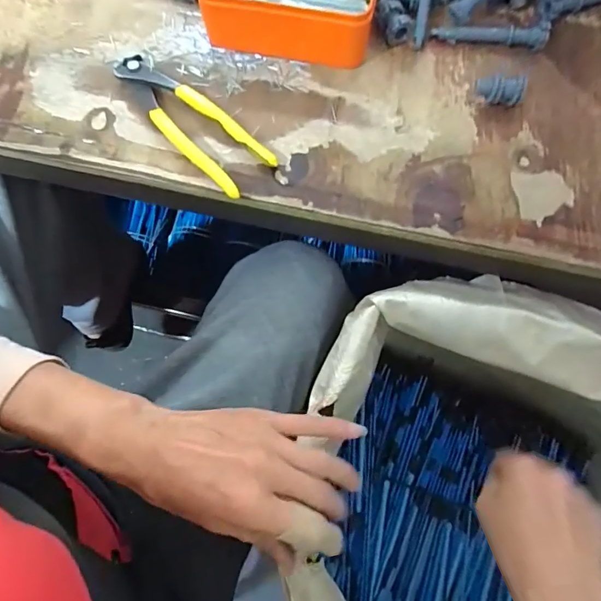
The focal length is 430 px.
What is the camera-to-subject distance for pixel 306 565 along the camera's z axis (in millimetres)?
318

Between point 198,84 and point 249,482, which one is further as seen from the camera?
point 198,84

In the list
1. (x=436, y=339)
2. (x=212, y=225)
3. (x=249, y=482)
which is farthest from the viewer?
(x=212, y=225)

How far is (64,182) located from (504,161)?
1.267 ft

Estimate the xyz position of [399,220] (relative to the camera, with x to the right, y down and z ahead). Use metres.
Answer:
(0.078, -0.063, 0.338)

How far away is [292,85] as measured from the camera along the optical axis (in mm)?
378

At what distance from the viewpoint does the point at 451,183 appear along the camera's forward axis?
0.343 metres

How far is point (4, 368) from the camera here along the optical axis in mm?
300

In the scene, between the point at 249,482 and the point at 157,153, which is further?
the point at 157,153

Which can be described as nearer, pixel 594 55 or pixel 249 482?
pixel 249 482

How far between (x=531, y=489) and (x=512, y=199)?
0.724 ft

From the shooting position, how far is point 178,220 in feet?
3.504

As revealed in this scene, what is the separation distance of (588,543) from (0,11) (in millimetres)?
654

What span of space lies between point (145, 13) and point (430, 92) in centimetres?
27.5

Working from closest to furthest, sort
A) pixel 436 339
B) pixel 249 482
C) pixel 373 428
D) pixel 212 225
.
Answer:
pixel 249 482
pixel 436 339
pixel 373 428
pixel 212 225

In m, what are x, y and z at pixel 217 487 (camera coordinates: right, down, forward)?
(-0.050, 0.112, 0.259)

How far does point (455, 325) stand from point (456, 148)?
0.144m

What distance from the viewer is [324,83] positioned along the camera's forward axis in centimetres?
37.6

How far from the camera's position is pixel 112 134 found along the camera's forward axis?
1.195 ft

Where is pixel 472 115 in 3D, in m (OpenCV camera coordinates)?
(0.145, -0.155, 0.363)

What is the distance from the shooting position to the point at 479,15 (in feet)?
1.266

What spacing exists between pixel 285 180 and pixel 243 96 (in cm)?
9.3

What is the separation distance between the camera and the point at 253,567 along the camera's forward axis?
2.970 ft
